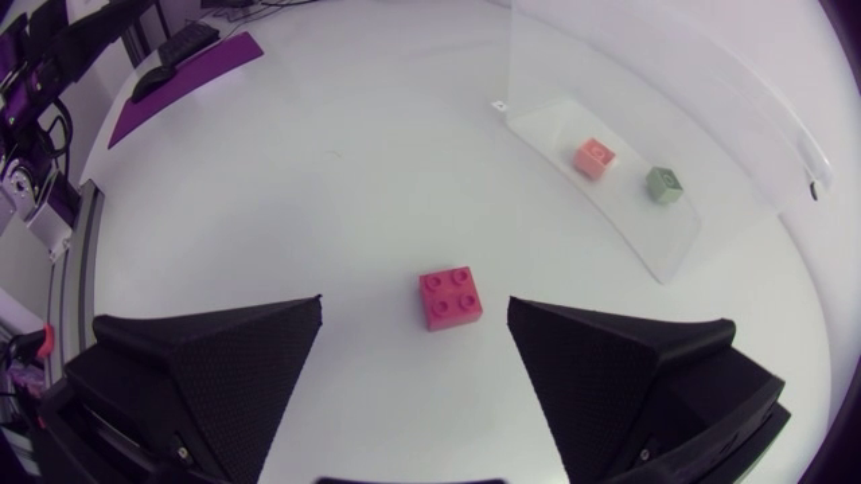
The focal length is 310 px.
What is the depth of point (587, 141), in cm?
21.3
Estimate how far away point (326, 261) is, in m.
0.209
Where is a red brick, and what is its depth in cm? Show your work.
Location: (451, 297)
Opposite edges: (422, 304), (477, 291)
Apparent size = √((477 - 422)² + (304 - 291)²) = 57 px
Physical size ≈ 3.3 cm
Depth = focal length × physical size / apparent size = 310 × 3.3 / 57 = 17.9 cm
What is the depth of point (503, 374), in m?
0.166
